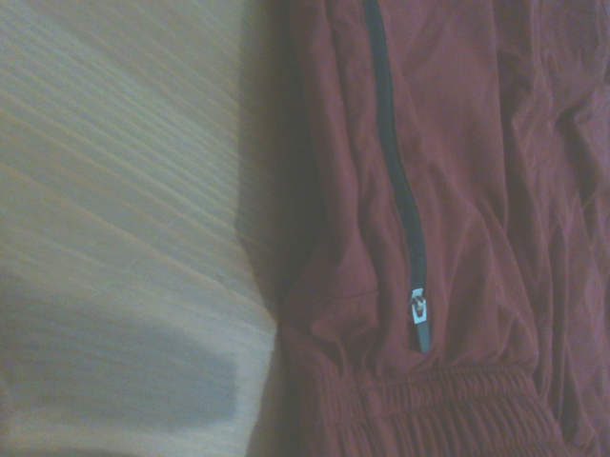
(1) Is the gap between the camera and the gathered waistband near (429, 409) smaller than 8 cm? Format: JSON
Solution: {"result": false}
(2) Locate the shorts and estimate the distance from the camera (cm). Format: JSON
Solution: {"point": [448, 190], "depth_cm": 21.0}
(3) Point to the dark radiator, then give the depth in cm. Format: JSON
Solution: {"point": null, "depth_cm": null}
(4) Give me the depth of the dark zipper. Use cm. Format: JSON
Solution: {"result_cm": 18.3}
